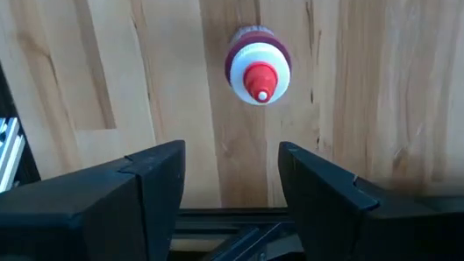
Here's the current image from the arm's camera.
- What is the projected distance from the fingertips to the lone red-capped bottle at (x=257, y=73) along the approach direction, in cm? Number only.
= 2.7
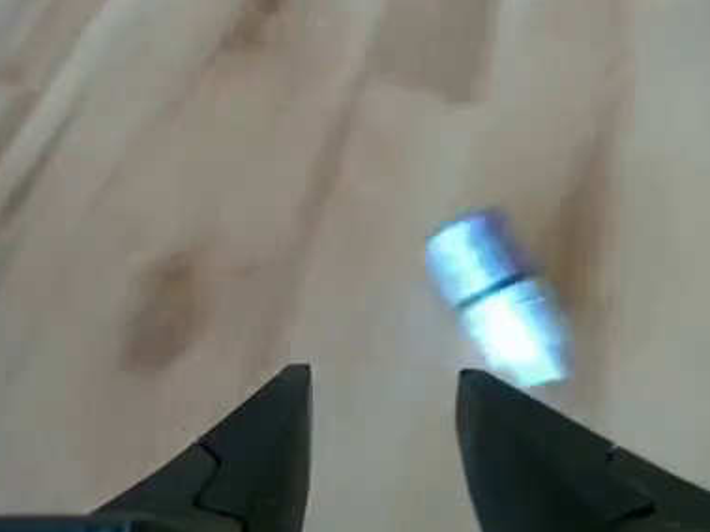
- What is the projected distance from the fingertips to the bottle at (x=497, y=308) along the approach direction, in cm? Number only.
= 5.3
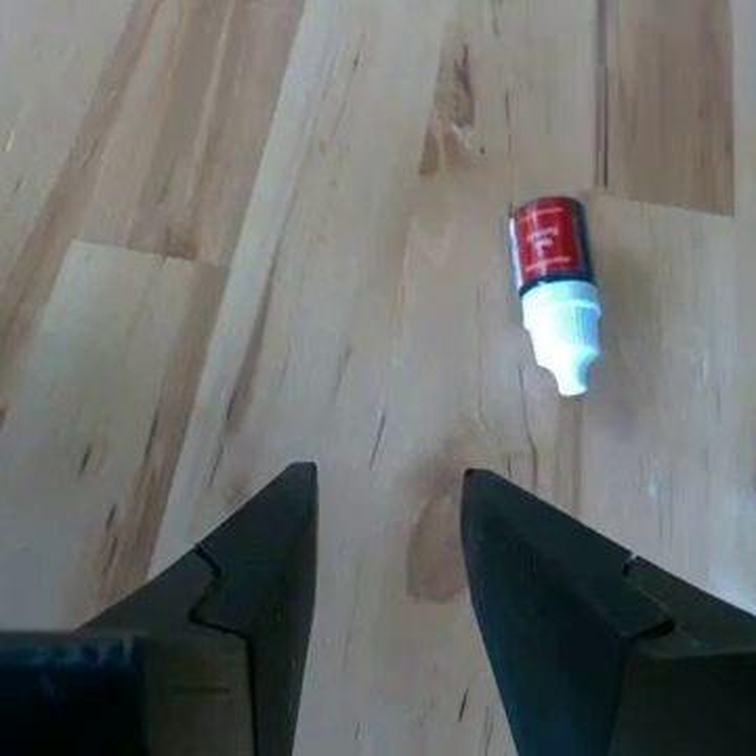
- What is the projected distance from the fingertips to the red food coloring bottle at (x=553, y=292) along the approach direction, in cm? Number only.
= 6.5
